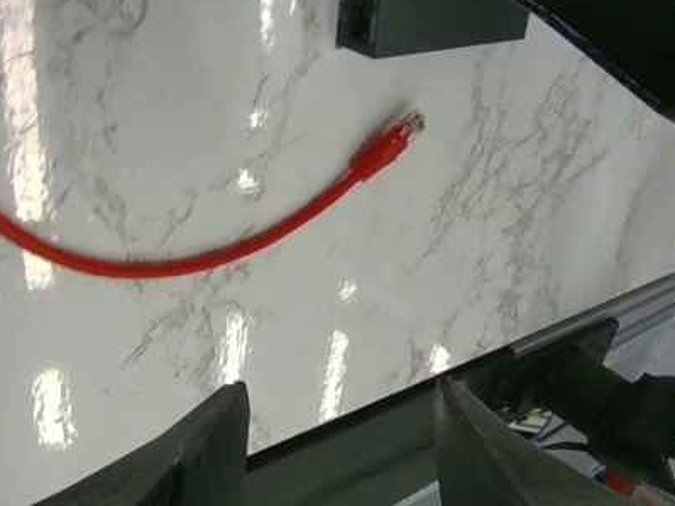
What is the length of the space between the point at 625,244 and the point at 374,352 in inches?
12.31

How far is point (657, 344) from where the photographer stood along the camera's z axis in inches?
31.46

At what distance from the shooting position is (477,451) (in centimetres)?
9.7

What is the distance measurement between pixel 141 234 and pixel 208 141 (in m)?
0.047

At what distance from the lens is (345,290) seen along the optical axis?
0.372 m

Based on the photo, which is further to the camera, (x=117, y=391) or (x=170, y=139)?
(x=117, y=391)

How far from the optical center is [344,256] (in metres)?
0.358

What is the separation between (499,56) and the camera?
1.206ft

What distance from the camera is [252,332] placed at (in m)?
0.338

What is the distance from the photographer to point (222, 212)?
0.293m

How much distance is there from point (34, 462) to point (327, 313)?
165 mm

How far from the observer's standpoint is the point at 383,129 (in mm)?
334

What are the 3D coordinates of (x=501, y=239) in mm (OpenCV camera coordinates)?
(113, -9, 456)

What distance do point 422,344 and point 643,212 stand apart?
28.2cm

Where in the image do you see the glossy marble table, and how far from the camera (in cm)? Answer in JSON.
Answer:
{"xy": [14, 100], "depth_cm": 21.8}

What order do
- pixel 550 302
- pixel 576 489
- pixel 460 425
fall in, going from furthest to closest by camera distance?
pixel 550 302 > pixel 460 425 > pixel 576 489

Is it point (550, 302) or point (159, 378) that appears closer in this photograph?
point (159, 378)

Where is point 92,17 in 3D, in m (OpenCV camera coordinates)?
(-0.080, -0.077, 0.223)
